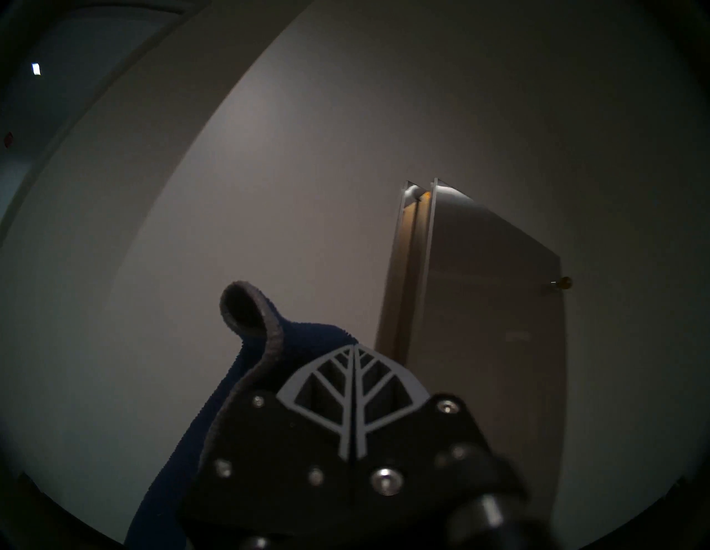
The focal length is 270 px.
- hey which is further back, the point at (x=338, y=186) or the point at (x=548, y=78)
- The point at (x=548, y=78)
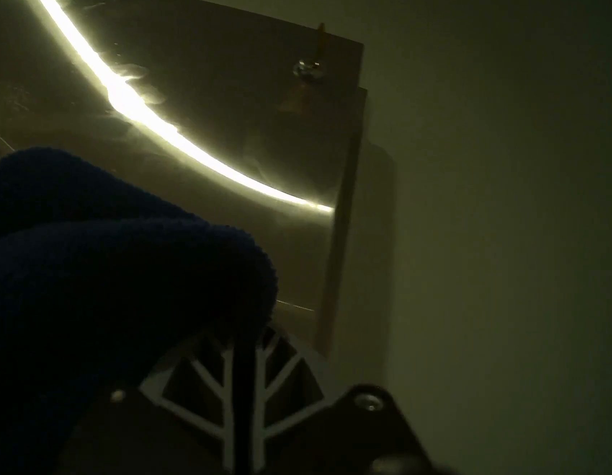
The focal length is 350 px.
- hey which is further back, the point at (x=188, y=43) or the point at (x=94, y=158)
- The point at (x=188, y=43)
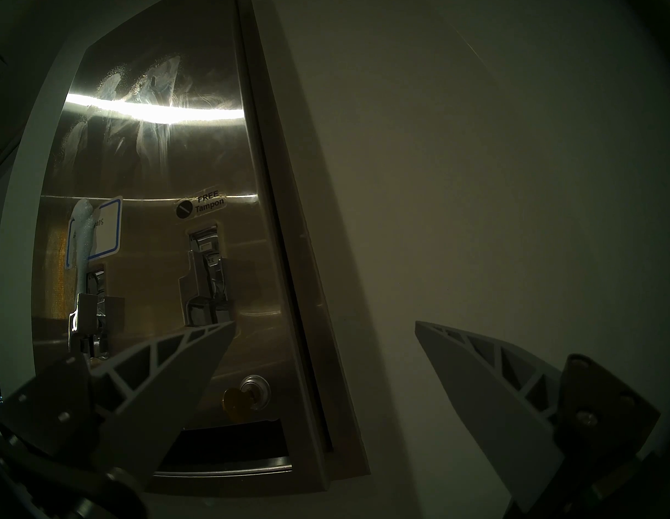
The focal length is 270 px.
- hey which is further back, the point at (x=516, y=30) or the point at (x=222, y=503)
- The point at (x=516, y=30)
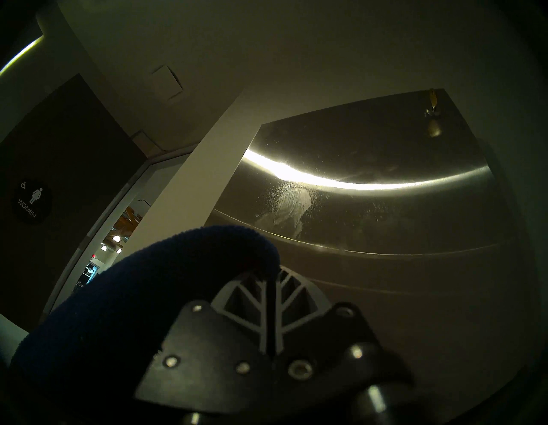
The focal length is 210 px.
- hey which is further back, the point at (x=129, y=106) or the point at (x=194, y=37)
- The point at (x=129, y=106)
